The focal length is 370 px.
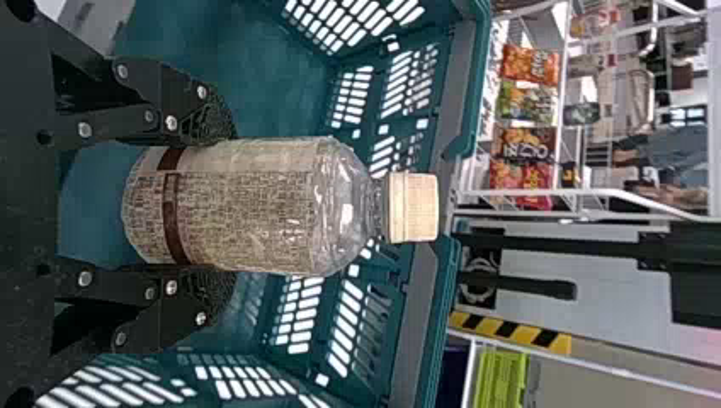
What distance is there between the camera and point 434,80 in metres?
0.412

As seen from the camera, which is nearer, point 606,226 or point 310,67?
point 310,67

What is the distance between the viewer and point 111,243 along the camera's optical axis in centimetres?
35.3

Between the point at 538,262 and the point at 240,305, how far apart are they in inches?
75.25

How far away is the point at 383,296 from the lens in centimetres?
37.5

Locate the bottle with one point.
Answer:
(247, 203)

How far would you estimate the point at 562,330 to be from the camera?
5.951 ft

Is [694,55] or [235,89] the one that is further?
[694,55]

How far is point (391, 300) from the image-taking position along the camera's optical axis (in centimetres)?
36.4

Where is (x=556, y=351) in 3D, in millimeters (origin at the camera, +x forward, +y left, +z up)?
(1740, -906, -706)

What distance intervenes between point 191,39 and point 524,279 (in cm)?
146.4

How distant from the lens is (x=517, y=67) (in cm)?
145.5

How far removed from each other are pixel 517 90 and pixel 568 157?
38.0cm

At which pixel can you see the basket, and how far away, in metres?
[425, 298], 0.338 metres

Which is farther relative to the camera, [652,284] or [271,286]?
[652,284]

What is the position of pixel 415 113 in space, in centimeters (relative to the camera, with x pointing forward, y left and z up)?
(41.9, -5.6, 10.2)

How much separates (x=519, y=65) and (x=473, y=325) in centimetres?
135.7

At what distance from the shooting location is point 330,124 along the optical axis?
521 millimetres

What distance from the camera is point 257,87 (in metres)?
0.468
